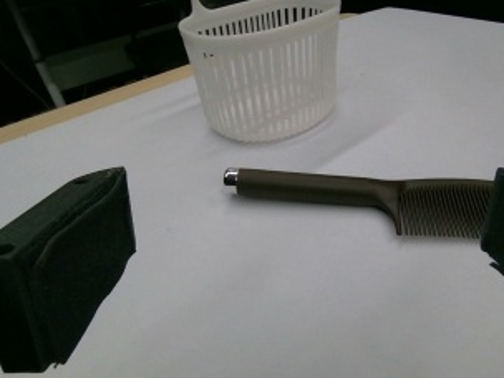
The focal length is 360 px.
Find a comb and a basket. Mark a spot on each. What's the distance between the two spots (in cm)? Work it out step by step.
Comb: at (435, 208), depth ≈ 22.3 cm
Basket: at (261, 42), depth ≈ 24.9 cm
Offset across the image ≈ 15.7 cm
Depth offset = 24.9 - 22.3 = 2.6 cm
Total distance = sqrt(offset across the image^2 + depth offset^2) = sqrt(15.7^2 + 2.6^2) = 15.9 cm
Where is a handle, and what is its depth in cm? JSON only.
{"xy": [199, 9], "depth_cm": 29.6}
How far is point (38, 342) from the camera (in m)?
0.06
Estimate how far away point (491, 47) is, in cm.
45.0
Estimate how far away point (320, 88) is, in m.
0.30
